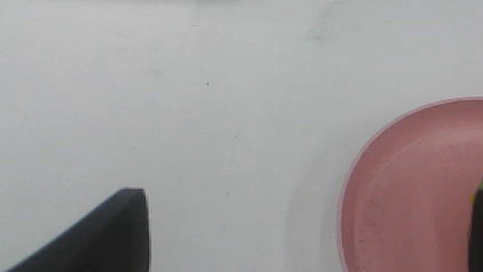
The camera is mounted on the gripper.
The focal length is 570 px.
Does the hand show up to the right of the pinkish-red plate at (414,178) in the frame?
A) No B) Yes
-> A
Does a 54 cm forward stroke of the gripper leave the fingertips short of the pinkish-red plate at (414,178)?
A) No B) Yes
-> A
